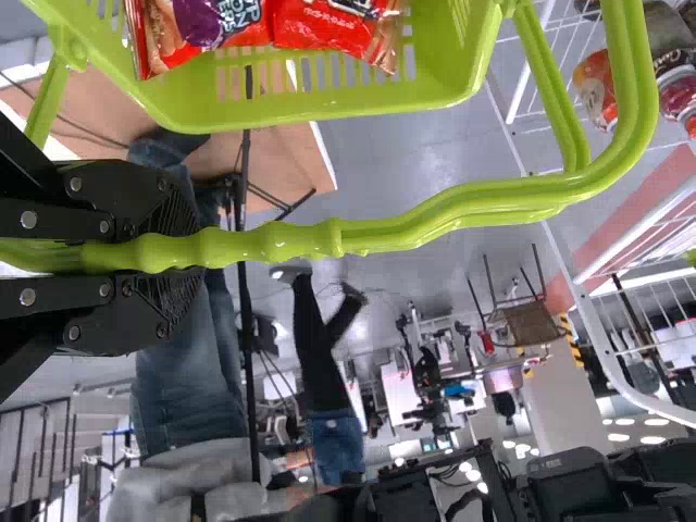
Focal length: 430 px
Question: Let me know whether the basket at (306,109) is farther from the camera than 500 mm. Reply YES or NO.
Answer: NO

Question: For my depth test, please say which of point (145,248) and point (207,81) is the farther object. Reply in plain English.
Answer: Point (207,81) is deeper.

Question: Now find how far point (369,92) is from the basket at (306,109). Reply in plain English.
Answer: Straight line: 53 mm.

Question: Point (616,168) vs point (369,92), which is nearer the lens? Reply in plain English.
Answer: Going with point (616,168).

